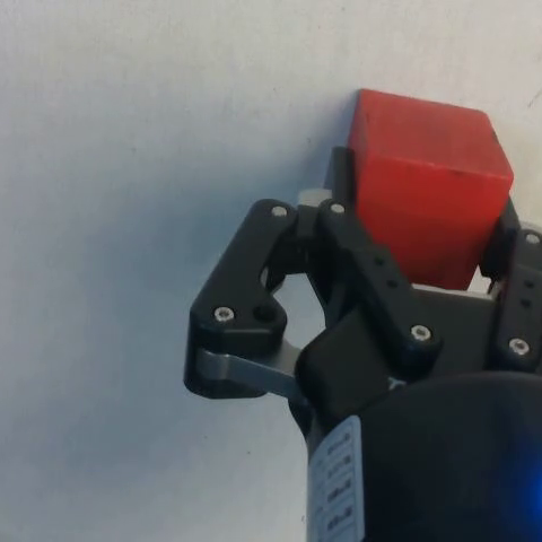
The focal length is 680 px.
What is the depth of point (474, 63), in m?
0.25
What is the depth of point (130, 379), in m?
0.35
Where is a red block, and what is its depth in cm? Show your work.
Location: (435, 175)
Opposite edges: (356, 179), (503, 207)
Apparent span = sqrt((503 - 356)**2 + (207 - 179)**2) = 150 px
Real span ~ 4.9 cm
Distance = focal length * real span / apparent span = 680 * 4.9 / 150 = 22.2 cm
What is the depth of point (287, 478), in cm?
40.4
